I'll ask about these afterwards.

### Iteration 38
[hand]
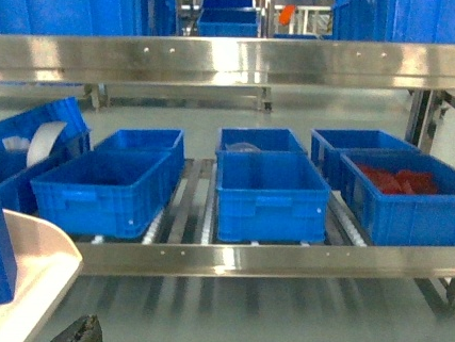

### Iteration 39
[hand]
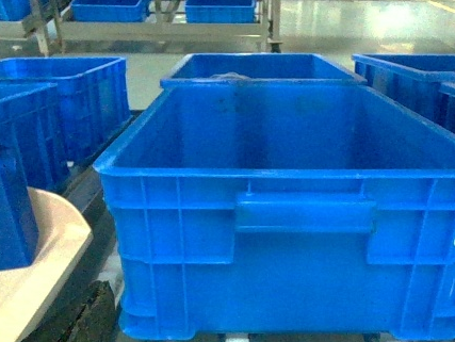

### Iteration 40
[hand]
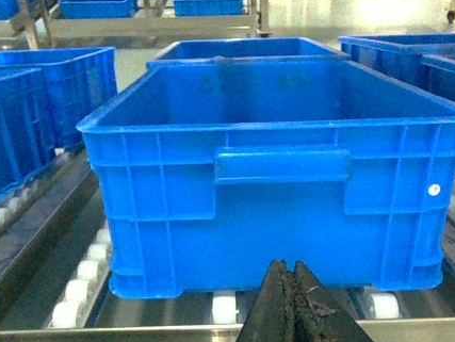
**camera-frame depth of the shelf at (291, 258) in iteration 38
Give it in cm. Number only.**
106.6

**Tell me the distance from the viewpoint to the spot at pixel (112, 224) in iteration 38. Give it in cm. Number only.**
118.4

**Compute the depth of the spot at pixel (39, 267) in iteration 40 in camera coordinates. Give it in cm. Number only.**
48.8

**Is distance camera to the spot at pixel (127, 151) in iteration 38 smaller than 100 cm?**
No

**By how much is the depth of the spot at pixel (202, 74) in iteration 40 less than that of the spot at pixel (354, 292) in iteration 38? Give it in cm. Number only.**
78.9

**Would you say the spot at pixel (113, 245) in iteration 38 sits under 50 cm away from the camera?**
No

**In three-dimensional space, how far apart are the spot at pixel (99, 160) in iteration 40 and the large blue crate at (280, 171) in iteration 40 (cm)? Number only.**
14.2

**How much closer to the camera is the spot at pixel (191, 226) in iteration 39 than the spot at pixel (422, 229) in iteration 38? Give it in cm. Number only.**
80.3

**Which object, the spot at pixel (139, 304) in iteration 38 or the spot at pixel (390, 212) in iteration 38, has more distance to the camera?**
spot at pixel (139, 304) in iteration 38

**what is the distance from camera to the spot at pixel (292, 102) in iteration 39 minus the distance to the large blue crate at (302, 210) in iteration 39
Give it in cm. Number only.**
41.7

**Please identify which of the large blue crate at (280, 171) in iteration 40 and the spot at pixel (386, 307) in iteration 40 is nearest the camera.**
large blue crate at (280, 171) in iteration 40

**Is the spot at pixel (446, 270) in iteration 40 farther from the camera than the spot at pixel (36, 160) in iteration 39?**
No

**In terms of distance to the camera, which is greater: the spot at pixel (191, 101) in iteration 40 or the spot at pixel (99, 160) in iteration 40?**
spot at pixel (191, 101) in iteration 40

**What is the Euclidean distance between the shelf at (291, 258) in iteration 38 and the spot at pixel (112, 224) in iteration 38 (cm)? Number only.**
50.0

